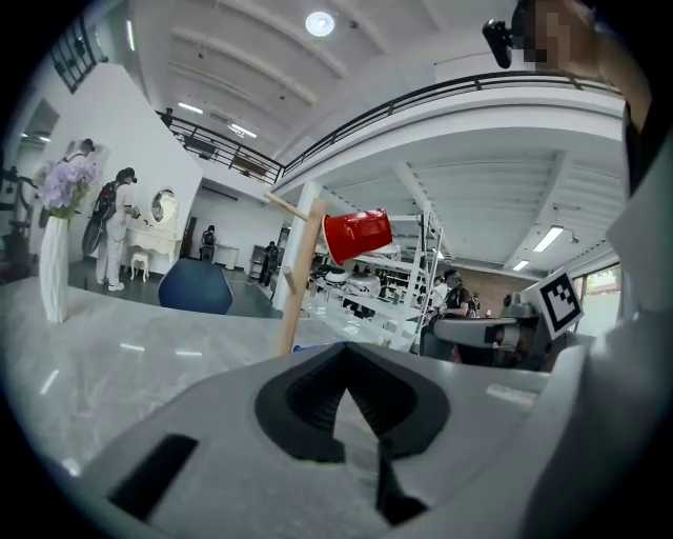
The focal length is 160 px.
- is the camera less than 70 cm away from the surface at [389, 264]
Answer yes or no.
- No
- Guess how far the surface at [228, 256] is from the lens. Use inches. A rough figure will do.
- 174 in
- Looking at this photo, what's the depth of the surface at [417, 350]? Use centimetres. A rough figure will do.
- 129 cm
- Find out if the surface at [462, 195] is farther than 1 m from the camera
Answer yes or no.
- Yes
